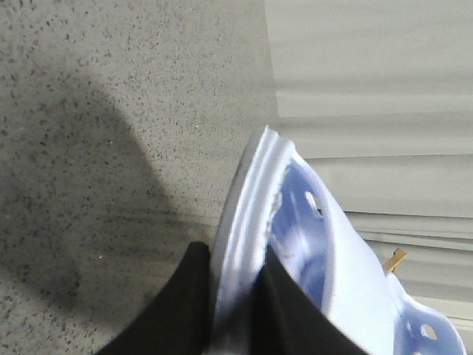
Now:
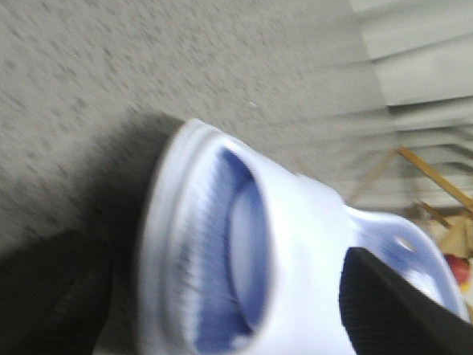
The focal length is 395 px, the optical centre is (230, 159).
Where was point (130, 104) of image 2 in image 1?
[130, 71]
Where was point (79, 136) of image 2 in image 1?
[102, 69]
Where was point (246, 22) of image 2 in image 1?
[205, 70]
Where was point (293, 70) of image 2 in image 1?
[227, 122]
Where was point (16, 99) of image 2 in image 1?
[81, 29]
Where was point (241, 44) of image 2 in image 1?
[199, 81]
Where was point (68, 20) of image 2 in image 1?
[116, 5]
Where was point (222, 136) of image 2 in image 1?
moved
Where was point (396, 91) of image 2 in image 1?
hidden
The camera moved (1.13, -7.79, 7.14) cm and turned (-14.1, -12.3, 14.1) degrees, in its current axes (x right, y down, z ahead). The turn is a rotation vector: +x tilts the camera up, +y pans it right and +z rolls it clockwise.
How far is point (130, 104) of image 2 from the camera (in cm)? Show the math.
Same point in image 1: (130, 71)
Lens distortion: small
Without the rotation = (130, 71) rotated by (14.1, 12.3, -14.1) degrees = (181, -14)
Shift in y = -14 - 104 = -118 px
Pixels from centre = -14 - 159 = -173 px
Depth = (focal length × move down - pixels from centre × move ahead) / shift = (395 × (-7.79) - (-173) × 7.14) / (-118) = (-3077.05 - (-1235.22)) / (-118) = -1841.83 / (-118) = 15.6 cm
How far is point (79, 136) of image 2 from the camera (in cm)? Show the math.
Same point in image 1: (102, 69)
Lens distortion: small
Without the rotation = (102, 69) rotated by (14.1, 12.3, -14.1) degrees = (154, -7)
Shift in y = -7 - 136 = -143 px
Pixels from centre = -7 - 159 = -166 px
Depth = (focal length × move down - pixels from centre × move ahead) / shift = (395 × (-7.79) - (-166) × 7.14) / (-143) = (-3077.05 - (-1185.24)) / (-143) = -1891.81 / (-143) = 13.2 cm
